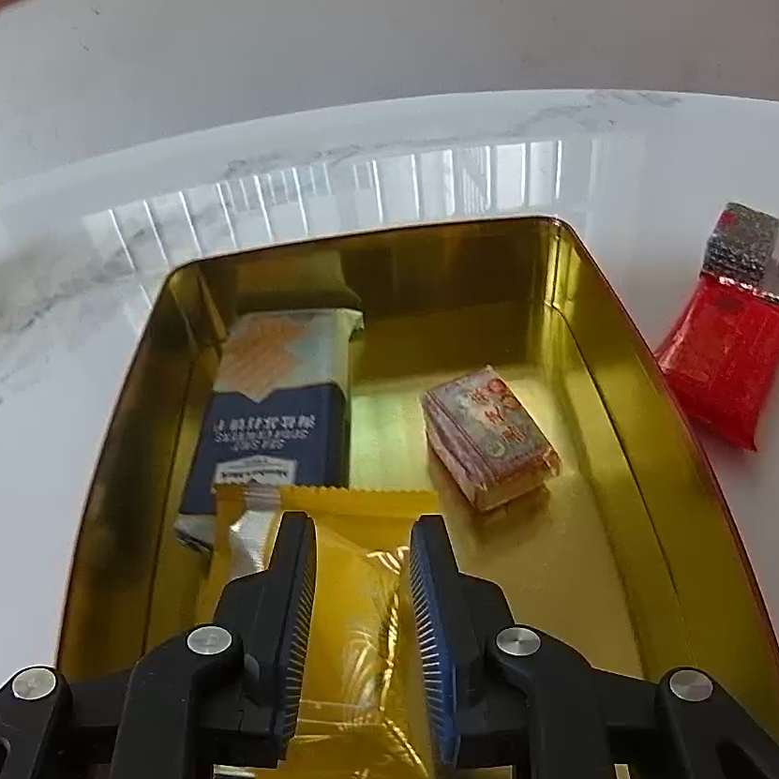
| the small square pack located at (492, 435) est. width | 1.4 inches |
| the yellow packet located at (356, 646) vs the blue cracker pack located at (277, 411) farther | The blue cracker pack |
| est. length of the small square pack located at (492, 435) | 1.9 inches |
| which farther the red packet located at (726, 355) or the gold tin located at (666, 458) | The red packet |
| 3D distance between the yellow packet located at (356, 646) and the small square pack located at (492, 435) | 3.3 inches |
